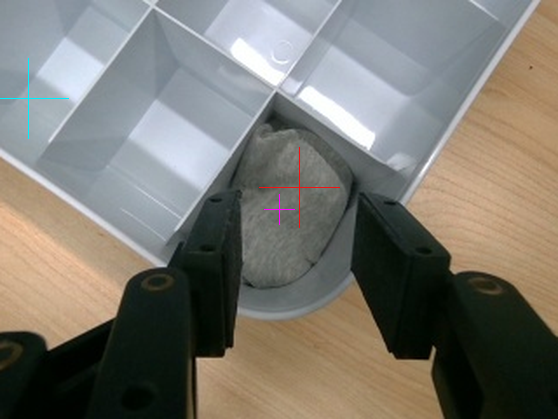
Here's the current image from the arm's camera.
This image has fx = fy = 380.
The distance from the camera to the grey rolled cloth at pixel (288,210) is 16.5 centimeters.
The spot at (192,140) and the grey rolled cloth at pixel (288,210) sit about 7.3 centimeters from each other.
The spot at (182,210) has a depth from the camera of 19.9 centimeters.
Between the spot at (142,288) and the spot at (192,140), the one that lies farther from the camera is the spot at (192,140).
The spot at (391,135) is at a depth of 20.6 centimeters.
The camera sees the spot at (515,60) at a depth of 22.1 centimeters.
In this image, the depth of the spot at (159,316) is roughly 6.0 centimeters.
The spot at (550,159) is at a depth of 21.8 centimeters.
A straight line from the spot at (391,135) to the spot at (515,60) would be 8.9 centimeters long.
